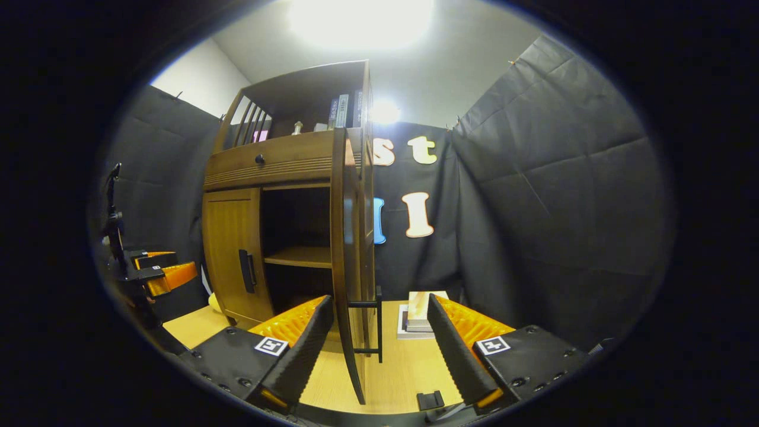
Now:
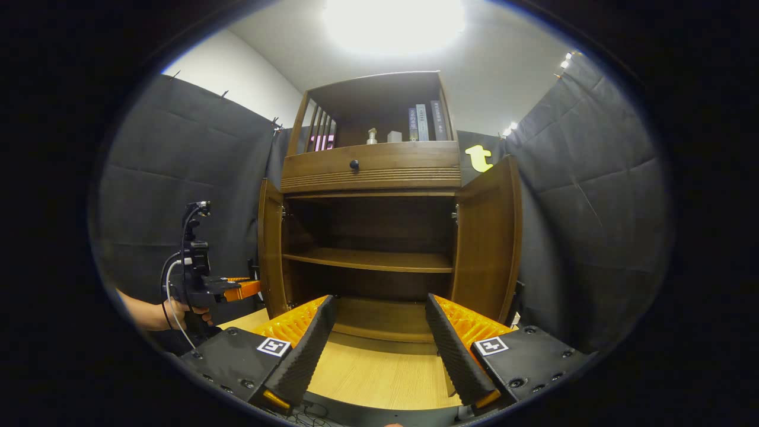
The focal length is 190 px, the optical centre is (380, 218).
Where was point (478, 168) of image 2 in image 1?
[419, 159]
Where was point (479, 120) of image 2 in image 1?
[431, 113]
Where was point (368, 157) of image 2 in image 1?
[274, 150]
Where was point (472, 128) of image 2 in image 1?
[420, 121]
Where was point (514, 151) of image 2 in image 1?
[458, 141]
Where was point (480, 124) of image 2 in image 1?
[431, 116]
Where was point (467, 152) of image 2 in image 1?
[409, 143]
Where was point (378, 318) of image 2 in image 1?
hidden
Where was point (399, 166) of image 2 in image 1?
[299, 157]
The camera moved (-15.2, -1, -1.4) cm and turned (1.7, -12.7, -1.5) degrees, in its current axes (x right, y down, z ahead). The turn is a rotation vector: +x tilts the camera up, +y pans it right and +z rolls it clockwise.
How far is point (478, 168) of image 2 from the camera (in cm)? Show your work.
Same point in image 1: (419, 159)
Lens distortion: too large to triangulate
Depth by eye ≈ 121.4 cm
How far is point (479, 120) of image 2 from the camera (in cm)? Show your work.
Same point in image 1: (431, 113)
Lens distortion: too large to triangulate
Depth by eye ≈ 141.5 cm
